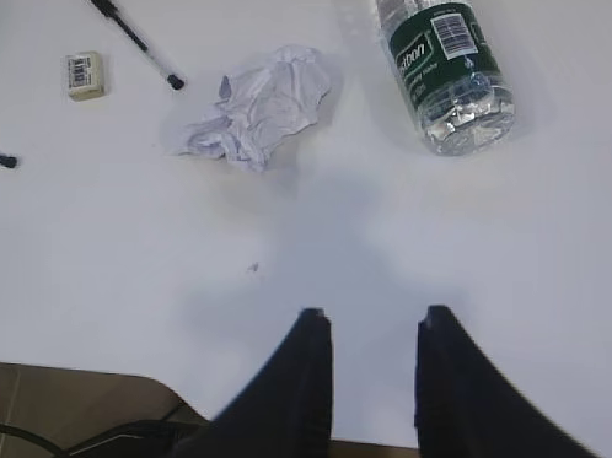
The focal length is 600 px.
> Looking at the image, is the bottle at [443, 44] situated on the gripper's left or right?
right
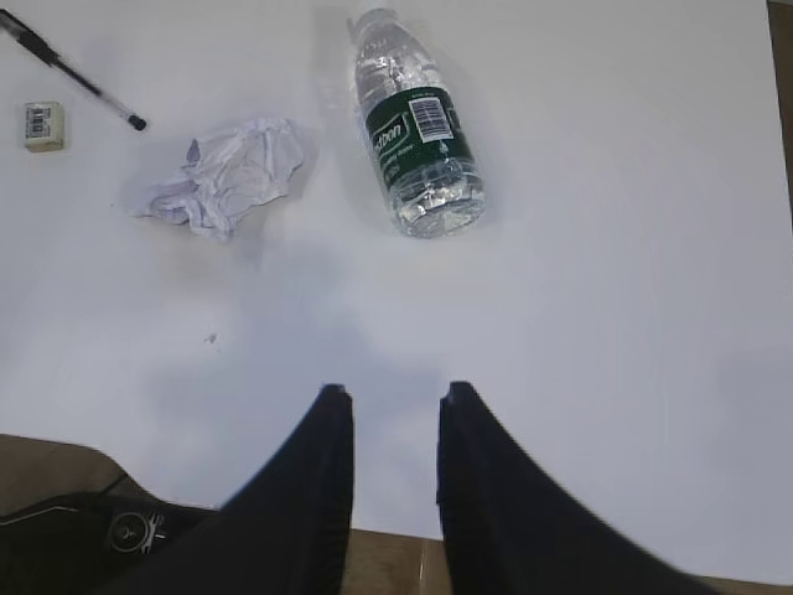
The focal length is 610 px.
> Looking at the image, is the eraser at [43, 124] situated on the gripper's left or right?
left
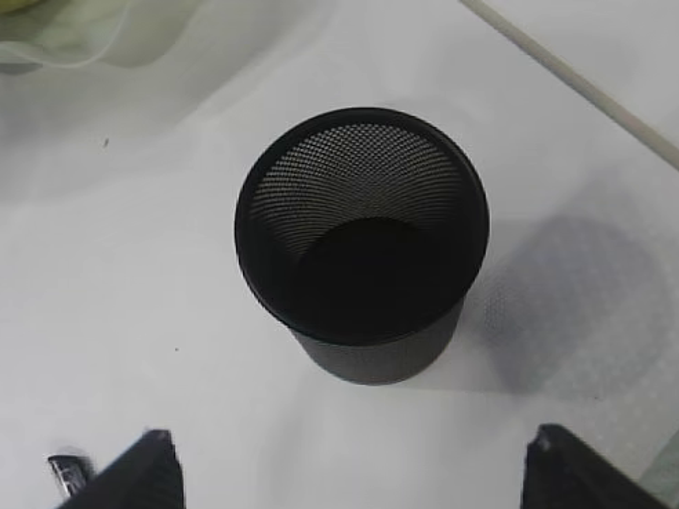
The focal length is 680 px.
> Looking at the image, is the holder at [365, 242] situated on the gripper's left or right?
right
